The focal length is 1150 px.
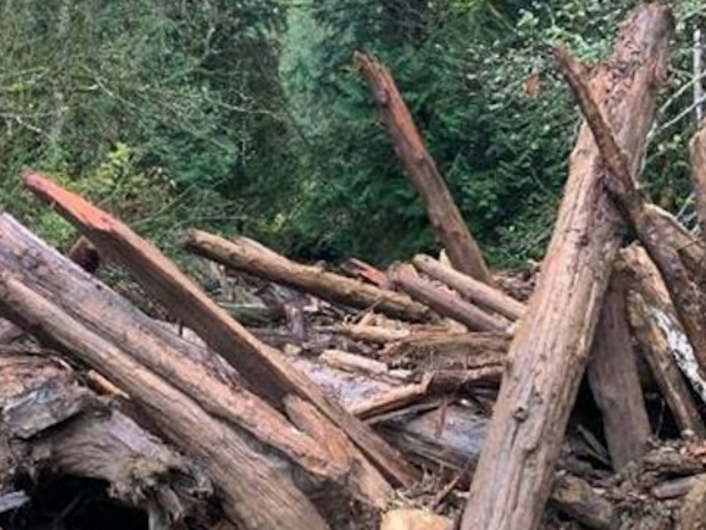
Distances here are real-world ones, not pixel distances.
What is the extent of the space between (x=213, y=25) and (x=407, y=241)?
4.33 m

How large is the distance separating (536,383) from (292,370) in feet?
2.99

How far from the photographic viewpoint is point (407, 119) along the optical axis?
7575mm

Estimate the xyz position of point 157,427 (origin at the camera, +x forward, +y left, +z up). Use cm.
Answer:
(396, 68, -57)

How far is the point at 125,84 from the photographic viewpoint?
13244 mm

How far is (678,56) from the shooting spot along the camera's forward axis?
31.6ft

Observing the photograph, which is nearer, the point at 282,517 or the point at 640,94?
the point at 282,517

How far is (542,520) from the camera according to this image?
4213 millimetres

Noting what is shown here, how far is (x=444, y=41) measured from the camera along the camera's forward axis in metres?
16.6

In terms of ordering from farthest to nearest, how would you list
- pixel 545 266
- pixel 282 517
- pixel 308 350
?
1. pixel 308 350
2. pixel 545 266
3. pixel 282 517

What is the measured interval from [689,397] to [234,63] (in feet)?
45.8

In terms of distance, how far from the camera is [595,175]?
478 cm

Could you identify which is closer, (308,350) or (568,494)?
(568,494)

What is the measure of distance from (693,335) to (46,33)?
10.9 m

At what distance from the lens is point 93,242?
4.07m

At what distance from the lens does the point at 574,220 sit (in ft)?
15.4

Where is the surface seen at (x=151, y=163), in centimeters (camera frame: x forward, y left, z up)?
(1467, 260, 131)

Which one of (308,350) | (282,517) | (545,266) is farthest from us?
(308,350)

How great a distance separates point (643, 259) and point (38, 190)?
2657mm

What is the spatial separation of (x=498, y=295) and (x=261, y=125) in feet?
38.4

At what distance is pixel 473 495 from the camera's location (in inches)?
161

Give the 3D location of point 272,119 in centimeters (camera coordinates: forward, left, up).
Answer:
(1742, 124, 220)
